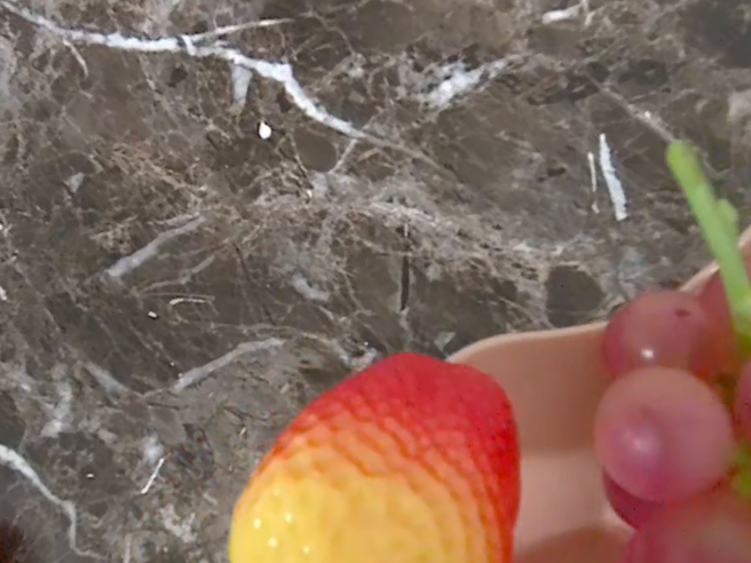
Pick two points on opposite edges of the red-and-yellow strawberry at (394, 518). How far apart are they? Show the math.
Real span ~ 3.9 cm
Edge pixels: (236, 505), (514, 529)
Span in pixels = sqrt((514 - 236)**2 + (529 - 505)**2) = 279 px
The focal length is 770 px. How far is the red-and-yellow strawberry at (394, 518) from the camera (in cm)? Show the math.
Depth = focal length * real span / span in pixels = 770 * 3.9 / 279 = 10.8 cm
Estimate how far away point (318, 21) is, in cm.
28.2
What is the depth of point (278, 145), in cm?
27.3
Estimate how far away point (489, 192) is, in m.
0.237
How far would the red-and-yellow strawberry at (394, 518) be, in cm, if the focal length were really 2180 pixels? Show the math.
Depth = focal length * real span / span in pixels = 2180 * 3.9 / 279 = 30.5 cm
